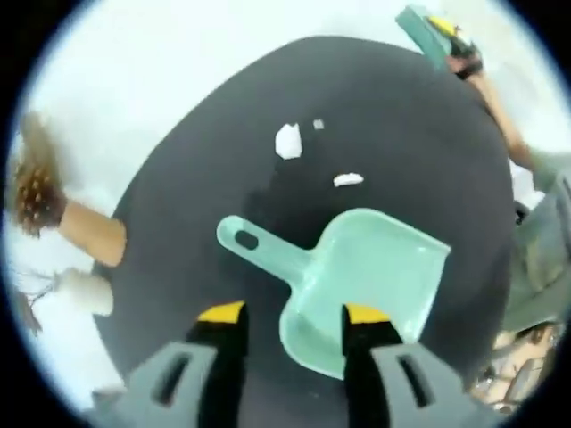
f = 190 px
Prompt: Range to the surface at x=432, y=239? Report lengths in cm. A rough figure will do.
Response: 15 centimeters

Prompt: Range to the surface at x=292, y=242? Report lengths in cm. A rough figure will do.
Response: 18 centimeters

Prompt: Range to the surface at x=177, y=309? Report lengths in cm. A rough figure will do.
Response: 17 centimeters

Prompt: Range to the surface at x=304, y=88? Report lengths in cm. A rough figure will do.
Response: 29 centimeters

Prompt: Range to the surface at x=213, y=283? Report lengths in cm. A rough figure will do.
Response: 17 centimeters

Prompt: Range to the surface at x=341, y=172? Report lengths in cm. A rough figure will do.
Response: 20 centimeters

